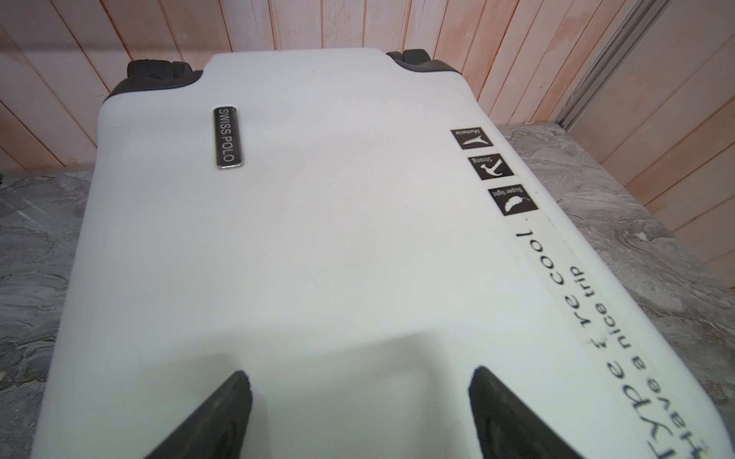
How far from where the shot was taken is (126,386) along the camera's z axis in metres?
0.10

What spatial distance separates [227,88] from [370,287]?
17.6 cm

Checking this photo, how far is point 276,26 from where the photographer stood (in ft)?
1.28

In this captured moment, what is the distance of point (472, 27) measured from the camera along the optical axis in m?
0.47

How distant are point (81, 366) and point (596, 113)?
35.95 inches

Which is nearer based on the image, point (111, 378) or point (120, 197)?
point (111, 378)

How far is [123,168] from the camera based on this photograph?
146mm

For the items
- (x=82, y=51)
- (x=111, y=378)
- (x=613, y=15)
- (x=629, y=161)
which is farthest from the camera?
(x=629, y=161)

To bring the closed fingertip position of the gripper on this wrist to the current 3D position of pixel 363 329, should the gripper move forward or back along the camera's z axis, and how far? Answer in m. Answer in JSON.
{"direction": "forward", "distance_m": 0.021}

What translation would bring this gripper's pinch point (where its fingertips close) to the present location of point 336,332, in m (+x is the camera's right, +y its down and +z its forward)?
(-0.010, -0.012, 0.020)

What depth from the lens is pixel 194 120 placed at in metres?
0.17

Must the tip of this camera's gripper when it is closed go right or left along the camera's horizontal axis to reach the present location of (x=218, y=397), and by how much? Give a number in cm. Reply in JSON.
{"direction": "left", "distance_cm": 4.2}

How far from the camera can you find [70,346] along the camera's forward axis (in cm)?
10.3

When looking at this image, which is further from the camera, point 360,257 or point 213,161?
point 213,161

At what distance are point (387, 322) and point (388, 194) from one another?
0.235 feet

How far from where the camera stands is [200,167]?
0.496 feet

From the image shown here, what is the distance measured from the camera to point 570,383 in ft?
0.37

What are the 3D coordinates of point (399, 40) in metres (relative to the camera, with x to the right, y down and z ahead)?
(0.070, -0.322, 0.450)

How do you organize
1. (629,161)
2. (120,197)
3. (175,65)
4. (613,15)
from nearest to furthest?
(120,197) < (175,65) < (613,15) < (629,161)

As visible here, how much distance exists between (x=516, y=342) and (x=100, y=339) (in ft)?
0.59

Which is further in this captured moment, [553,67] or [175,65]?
[553,67]

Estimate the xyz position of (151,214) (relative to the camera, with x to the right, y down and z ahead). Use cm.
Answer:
(-10.8, -1.1, 13.3)

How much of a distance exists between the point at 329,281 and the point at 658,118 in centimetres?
77.8

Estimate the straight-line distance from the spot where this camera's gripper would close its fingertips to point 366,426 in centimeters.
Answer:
1.8

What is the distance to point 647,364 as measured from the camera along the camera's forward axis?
4.83 inches

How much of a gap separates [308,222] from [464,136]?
0.14m

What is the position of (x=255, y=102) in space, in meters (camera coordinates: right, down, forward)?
(-0.076, -0.091, 0.187)
